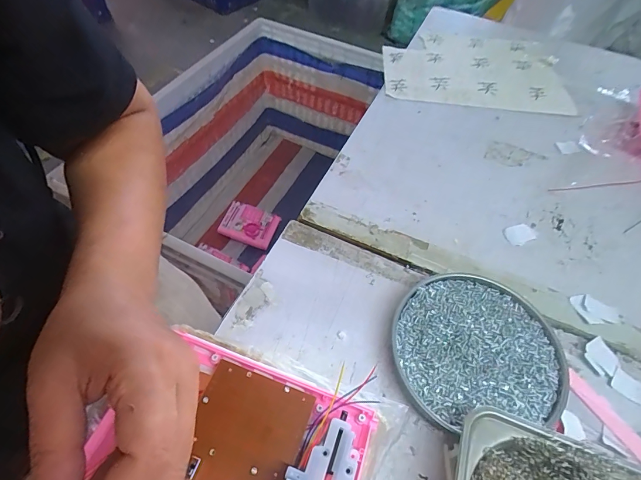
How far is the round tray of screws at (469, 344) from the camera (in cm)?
31.3
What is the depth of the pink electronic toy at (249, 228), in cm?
117.8
